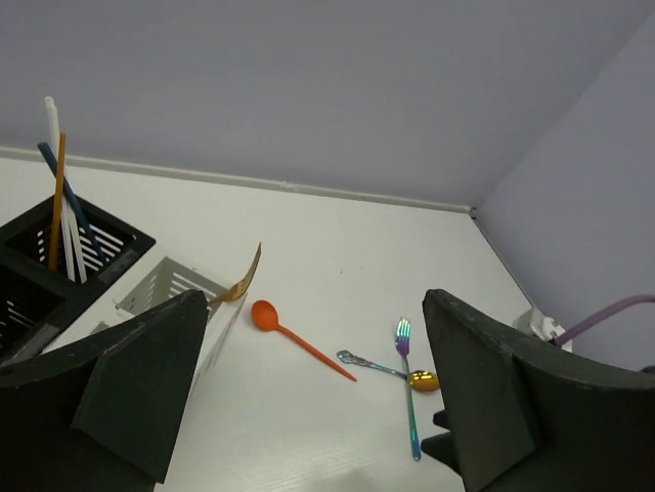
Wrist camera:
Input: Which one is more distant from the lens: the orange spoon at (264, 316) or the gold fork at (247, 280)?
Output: The orange spoon lies farther out.
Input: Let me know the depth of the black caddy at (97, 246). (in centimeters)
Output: 41.6 cm, roughly.
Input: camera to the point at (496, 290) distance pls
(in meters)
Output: Somewhere near 0.842 m.
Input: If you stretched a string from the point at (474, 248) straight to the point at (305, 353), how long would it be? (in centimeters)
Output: Somewhere around 53.7 cm.
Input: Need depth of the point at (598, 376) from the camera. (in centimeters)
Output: Estimated at 6.5 cm.
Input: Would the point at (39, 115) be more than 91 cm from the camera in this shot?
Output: no
